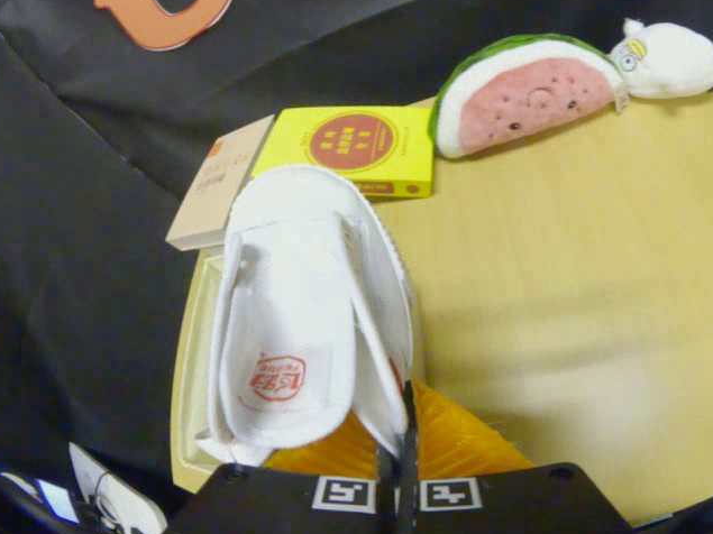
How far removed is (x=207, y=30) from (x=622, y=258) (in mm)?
902

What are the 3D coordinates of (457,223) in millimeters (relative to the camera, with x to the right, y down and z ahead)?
(132, -64, 458)

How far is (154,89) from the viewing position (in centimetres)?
69.8

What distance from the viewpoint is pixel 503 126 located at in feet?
1.37

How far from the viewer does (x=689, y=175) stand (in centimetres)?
30.1

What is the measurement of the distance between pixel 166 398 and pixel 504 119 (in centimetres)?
112.7

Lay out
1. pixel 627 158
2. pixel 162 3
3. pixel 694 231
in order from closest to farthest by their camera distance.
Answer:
pixel 694 231
pixel 627 158
pixel 162 3

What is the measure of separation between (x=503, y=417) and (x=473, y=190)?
340 millimetres

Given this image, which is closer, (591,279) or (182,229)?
(591,279)

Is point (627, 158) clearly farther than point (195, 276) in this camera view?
No

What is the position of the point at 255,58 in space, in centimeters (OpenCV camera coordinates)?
(-24.3, -50.5, 64.4)

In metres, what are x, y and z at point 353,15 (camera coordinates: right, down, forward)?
(-0.029, -0.557, 0.542)

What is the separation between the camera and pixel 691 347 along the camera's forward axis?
0.24m

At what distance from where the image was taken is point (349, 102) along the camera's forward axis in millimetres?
734

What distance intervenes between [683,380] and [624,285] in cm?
14.4

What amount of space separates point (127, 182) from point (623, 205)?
112.2 centimetres

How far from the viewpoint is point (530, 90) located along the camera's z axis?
14.70 inches

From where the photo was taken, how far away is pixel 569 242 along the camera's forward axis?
0.37 m

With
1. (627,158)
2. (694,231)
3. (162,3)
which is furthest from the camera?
(162,3)

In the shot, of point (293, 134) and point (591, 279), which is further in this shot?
point (293, 134)

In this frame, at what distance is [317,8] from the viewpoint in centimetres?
53.4

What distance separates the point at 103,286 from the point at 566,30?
1.31 metres

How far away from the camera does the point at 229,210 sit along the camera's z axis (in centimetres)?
50.5
